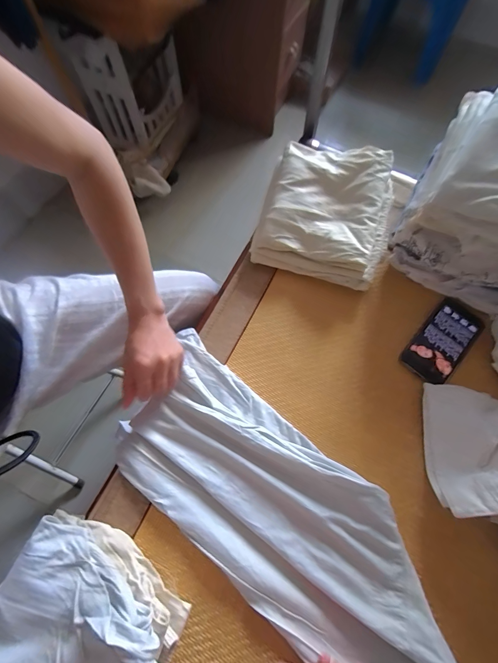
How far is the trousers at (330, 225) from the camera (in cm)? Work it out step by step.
Opposite edges: (369, 146), (332, 283)
Actual size across the view ~ 23.7 cm
Size in pixels = sqrt((369 - 332)**2 + (283 - 146)**2) = 142 px
Focal length ~ 300 px
Distance = focal length * actual size / size in pixels = 300 * 23.7 / 142 = 50.1 cm
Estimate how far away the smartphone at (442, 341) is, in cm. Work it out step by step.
Opposite edges: (466, 307), (416, 375)
Actual size across the view ~ 13.2 cm
Size in pixels = sqrt((466 - 416)**2 + (375 - 307)**2) = 84 px
Distance = focal length * actual size / size in pixels = 300 * 13.2 / 84 = 47.1 cm
